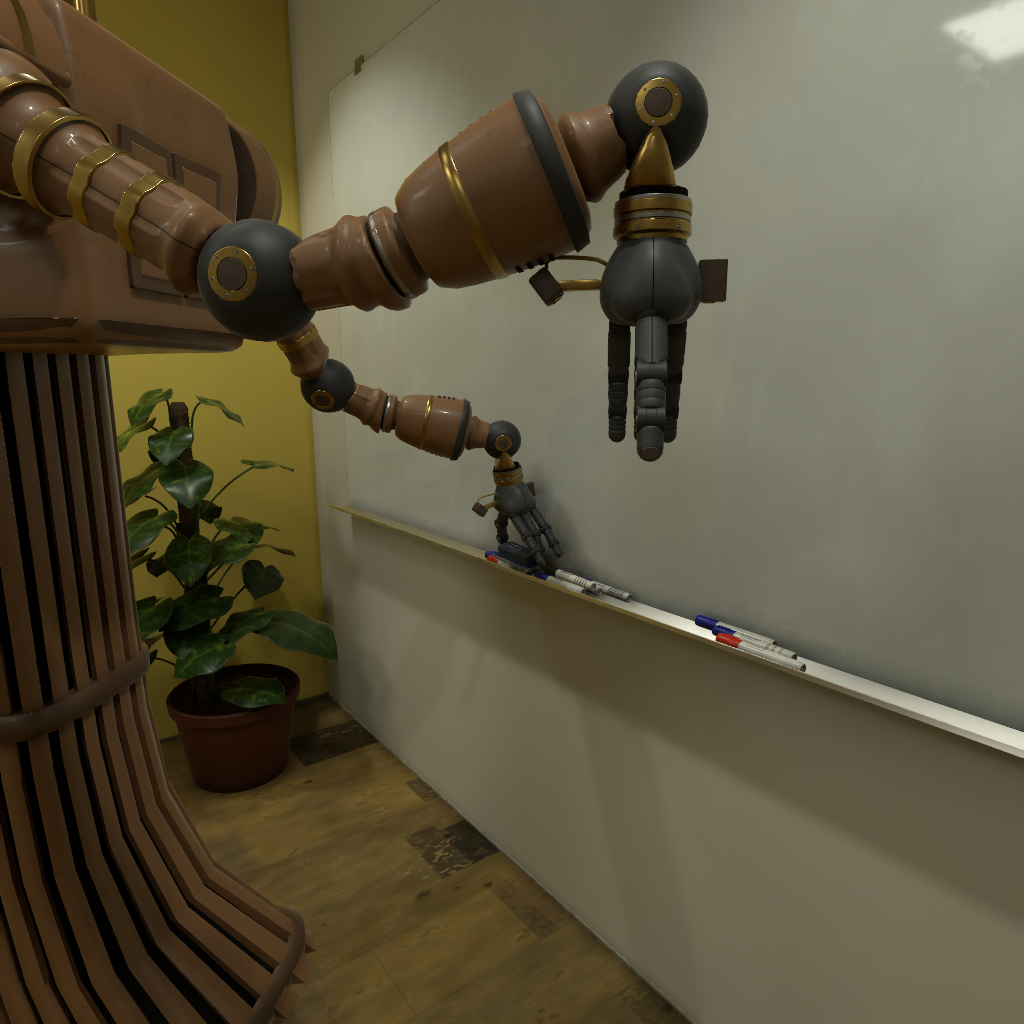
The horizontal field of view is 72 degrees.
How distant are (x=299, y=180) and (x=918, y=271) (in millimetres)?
2008

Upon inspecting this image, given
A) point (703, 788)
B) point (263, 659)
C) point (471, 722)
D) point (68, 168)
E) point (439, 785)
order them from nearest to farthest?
point (68, 168) < point (703, 788) < point (471, 722) < point (439, 785) < point (263, 659)

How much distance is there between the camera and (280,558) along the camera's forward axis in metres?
2.419

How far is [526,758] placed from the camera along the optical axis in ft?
5.285

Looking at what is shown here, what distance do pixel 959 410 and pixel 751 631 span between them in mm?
425

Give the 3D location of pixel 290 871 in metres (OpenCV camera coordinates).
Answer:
(-0.529, 0.859, 1.678)

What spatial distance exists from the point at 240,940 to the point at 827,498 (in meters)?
1.081

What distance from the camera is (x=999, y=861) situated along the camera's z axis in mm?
835

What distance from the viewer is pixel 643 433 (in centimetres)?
49.5

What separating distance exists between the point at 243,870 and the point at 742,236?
1.725 metres

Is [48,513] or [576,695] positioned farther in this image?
[576,695]

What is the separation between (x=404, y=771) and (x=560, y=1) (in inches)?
75.90

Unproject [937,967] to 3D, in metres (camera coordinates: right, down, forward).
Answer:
(0.551, 0.590, 0.910)

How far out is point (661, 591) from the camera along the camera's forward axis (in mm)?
1206

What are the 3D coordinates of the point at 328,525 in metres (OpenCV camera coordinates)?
(-0.630, 0.046, 2.411)

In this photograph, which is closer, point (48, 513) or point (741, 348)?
point (48, 513)

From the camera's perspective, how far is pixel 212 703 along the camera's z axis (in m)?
2.071

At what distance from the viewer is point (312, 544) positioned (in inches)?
97.67

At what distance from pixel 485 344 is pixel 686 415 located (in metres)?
0.575

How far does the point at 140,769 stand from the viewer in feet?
3.404

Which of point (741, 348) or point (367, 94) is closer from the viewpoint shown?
point (741, 348)

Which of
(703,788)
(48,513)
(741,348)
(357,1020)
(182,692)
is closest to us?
(48,513)

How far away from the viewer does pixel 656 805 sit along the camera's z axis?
1.289m
